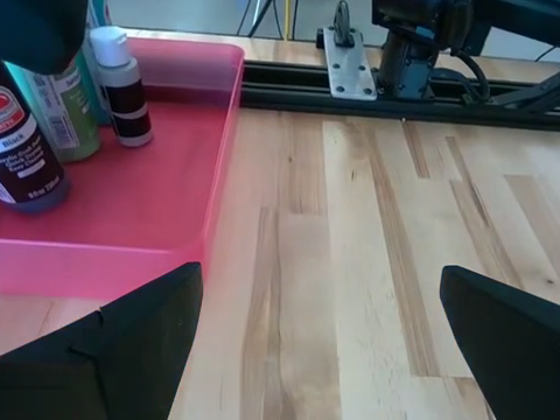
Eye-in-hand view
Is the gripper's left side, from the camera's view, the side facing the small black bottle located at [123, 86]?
yes
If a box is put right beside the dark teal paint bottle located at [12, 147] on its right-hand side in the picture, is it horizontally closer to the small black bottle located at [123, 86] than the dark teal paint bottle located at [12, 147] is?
yes
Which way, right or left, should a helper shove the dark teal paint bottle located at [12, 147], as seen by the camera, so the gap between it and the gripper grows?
left
